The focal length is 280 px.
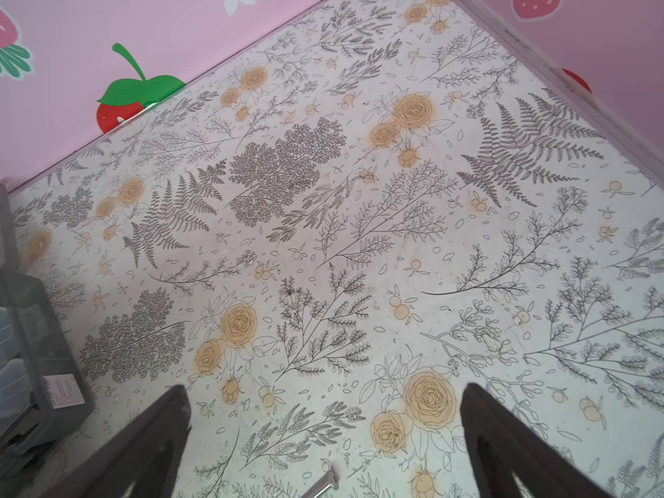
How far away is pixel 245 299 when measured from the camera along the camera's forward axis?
0.285m

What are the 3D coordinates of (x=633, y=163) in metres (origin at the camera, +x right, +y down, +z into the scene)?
(0.262, -0.069, 0.248)

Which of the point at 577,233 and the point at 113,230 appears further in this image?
the point at 113,230

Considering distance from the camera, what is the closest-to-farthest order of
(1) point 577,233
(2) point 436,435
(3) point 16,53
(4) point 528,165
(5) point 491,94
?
(2) point 436,435, (1) point 577,233, (4) point 528,165, (5) point 491,94, (3) point 16,53

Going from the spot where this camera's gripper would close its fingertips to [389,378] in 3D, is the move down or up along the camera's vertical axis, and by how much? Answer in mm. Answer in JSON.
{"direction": "down", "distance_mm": 52}

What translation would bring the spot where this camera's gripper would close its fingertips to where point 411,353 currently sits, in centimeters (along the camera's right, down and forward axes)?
(6.9, 3.3, 14.4)

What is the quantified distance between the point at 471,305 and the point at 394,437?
11.8 centimetres

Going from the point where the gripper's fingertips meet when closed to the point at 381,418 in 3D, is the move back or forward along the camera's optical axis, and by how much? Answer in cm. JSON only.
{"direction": "forward", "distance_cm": 13.4}

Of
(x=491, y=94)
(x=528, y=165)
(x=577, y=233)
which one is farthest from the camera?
(x=491, y=94)

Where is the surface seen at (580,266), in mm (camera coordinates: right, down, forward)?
(202, 13, 233)

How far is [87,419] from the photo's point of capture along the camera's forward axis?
0.282m

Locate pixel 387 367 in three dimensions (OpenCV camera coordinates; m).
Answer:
(0.047, 0.094, 0.240)

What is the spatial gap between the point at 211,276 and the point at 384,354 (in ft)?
0.639

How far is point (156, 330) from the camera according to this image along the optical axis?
0.970 feet

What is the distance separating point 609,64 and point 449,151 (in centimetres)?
18.3

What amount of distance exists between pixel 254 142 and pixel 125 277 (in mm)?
217

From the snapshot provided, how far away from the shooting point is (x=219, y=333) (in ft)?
0.918

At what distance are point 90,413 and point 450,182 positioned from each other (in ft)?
1.394

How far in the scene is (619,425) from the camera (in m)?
0.200

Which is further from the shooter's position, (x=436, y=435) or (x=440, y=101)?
(x=440, y=101)

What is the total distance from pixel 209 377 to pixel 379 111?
0.318m

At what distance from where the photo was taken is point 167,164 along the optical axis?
36.5cm

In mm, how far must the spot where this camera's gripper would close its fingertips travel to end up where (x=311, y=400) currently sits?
167

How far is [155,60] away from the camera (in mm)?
390

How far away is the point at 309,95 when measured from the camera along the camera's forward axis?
348 millimetres

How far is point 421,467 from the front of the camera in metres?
0.215

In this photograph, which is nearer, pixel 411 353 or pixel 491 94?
pixel 411 353
